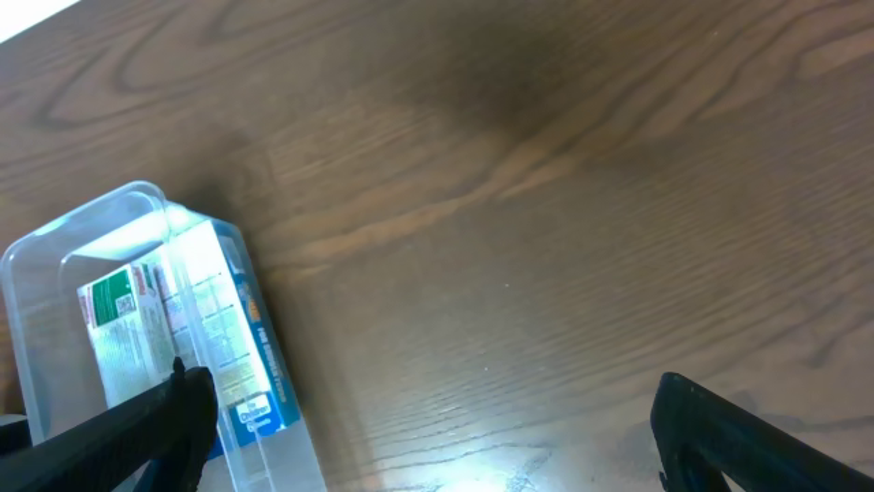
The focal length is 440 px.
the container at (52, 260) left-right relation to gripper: left
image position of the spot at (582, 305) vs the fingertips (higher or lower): higher
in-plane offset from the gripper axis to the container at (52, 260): left by 27 centimetres / down by 7 centimetres
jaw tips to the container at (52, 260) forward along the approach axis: 21 centimetres
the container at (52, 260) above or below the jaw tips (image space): above
